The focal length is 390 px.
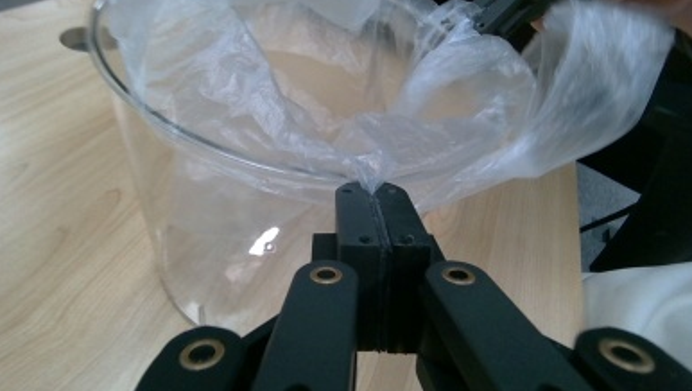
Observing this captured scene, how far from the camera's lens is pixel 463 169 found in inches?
5.71

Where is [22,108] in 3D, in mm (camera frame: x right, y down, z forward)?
(-257, -69, 297)

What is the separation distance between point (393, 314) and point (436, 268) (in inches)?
0.60

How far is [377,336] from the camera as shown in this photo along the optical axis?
0.275 feet

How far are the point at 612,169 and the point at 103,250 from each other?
1557mm

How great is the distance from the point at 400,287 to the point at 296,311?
0.027m

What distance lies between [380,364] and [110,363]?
151mm

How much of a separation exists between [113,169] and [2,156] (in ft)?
0.237

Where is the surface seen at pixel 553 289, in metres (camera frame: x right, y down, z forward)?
(0.167, 0.076, 0.319)

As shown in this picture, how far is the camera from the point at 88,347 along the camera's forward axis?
20.3cm

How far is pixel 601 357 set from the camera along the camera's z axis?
5.4cm

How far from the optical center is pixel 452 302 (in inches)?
2.53

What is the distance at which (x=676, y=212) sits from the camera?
42.7cm

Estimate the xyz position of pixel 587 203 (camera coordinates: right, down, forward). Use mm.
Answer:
(810, 27, 1328)

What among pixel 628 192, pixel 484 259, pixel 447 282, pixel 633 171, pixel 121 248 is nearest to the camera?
pixel 447 282

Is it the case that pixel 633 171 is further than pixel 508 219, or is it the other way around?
pixel 633 171

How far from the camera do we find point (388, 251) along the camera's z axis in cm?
8.0

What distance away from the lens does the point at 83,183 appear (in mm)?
267

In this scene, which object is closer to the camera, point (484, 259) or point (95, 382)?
point (95, 382)

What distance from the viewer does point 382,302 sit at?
0.082 m

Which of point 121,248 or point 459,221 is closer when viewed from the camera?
point 121,248

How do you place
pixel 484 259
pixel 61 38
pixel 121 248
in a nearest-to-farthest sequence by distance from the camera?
pixel 121 248, pixel 484 259, pixel 61 38
